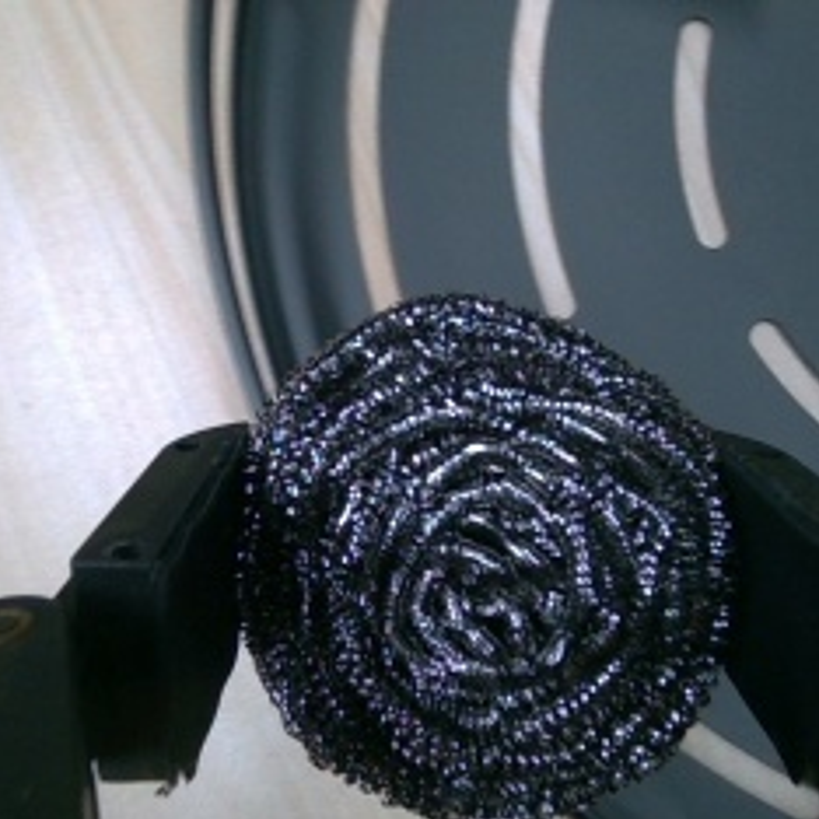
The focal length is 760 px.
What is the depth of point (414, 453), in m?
0.069
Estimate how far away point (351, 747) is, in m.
0.072
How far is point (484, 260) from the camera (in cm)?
18.6
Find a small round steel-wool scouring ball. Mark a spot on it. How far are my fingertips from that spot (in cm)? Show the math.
Where the fingertips would meet: at (451, 463), depth ≈ 11.2 cm
Small round steel-wool scouring ball: at (488, 544), depth ≈ 6.7 cm
Forward = object depth - fingertip depth = 6.7 - 11.2 = -4.5 cm
Right of the fingertips ≈ 0.0 cm
Down from the fingertips ≈ 0.4 cm
Total distance = √(forward² + right² + down²) = √((-4.5)² + 0.0² + 0.4²) = 4.5 cm
